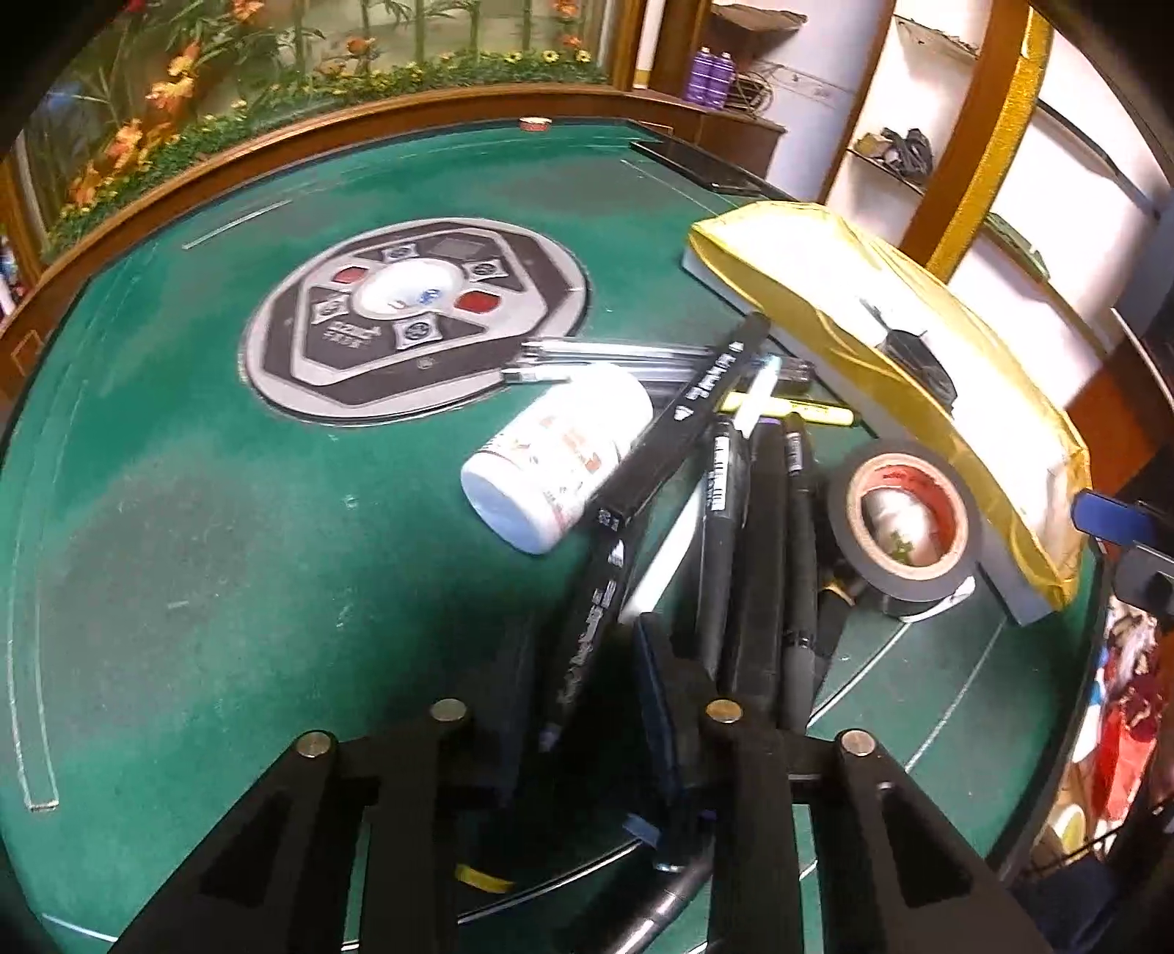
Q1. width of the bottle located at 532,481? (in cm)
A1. 3 cm.

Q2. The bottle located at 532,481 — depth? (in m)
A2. 0.12 m.

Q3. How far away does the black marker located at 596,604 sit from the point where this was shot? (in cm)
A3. 12 cm.

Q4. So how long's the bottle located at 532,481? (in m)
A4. 0.07 m.

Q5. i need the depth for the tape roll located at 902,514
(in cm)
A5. 13 cm.

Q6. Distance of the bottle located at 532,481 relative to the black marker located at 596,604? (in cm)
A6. 4 cm.

